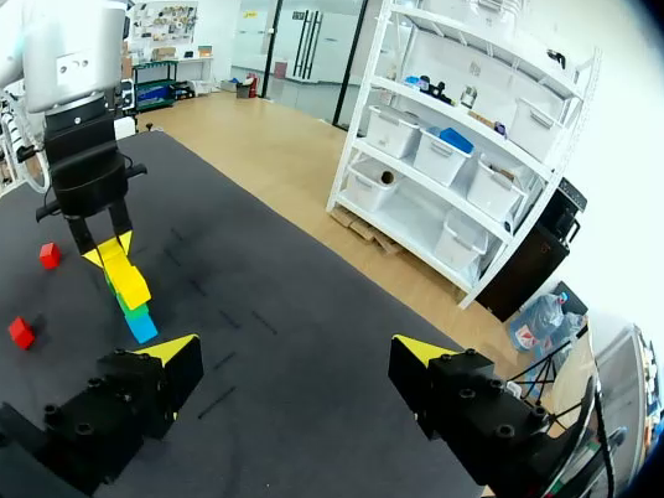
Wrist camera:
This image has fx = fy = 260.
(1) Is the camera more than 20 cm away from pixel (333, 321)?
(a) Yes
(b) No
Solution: a
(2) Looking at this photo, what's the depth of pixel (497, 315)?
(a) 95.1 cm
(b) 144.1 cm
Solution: b
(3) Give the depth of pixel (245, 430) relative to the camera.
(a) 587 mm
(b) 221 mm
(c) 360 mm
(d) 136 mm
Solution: b
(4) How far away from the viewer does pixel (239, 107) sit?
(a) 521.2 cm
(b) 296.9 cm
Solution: b
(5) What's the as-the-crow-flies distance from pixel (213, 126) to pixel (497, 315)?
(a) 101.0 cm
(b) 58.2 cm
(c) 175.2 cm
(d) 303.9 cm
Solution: d
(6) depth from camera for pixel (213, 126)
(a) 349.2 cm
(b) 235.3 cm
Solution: b
